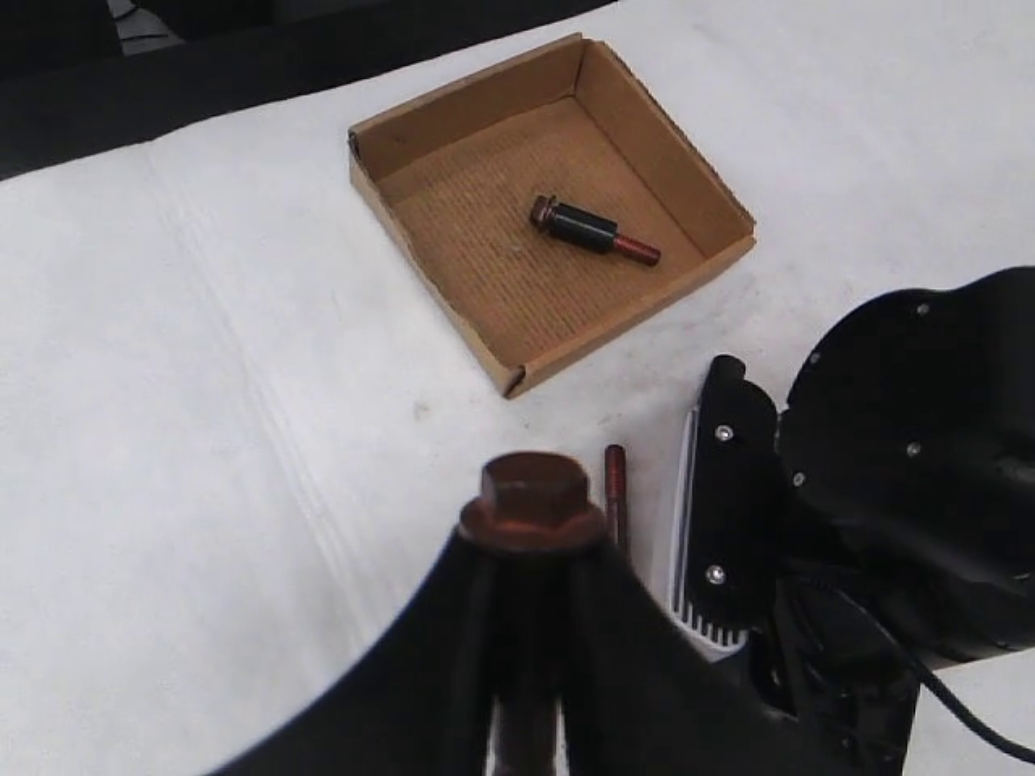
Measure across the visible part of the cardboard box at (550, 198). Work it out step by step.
Actual size ~ 15.8 cm
Opposite edges: (466, 78), (637, 321)
Size in pixels = sqrt((637 - 466)**2 + (321 - 78)**2) = 297 px
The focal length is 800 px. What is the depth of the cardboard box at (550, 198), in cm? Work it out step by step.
Depth = focal length * actual size / size in pixels = 800 * 15.8 / 297 = 42.6 cm
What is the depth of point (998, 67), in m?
0.569
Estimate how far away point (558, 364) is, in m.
0.382
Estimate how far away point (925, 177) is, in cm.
51.1
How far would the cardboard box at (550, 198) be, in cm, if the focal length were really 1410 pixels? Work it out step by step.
Depth = focal length * actual size / size in pixels = 1410 * 15.8 / 297 = 75.0 cm
